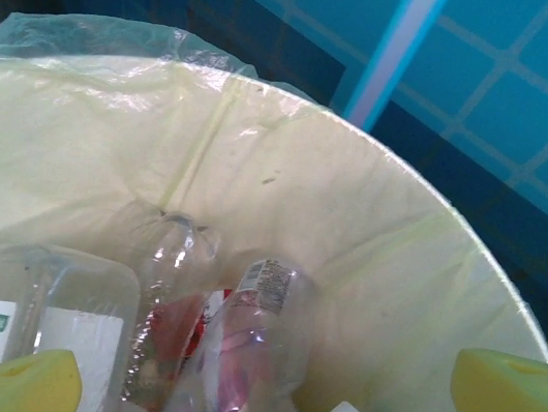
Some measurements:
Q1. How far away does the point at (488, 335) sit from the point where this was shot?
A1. 15.9 cm

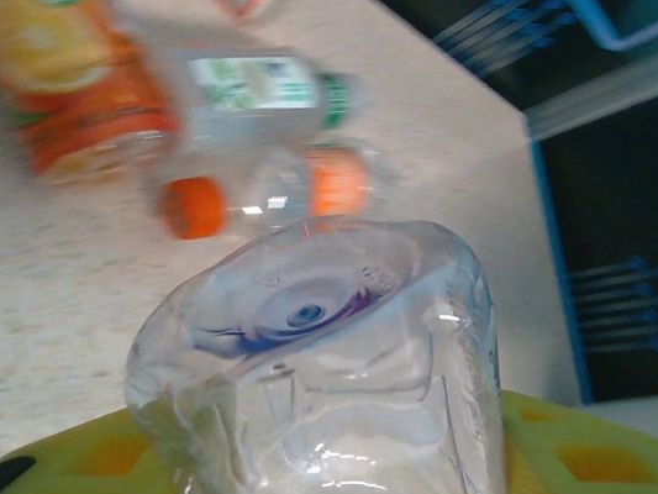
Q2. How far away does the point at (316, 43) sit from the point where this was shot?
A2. 39.5 cm

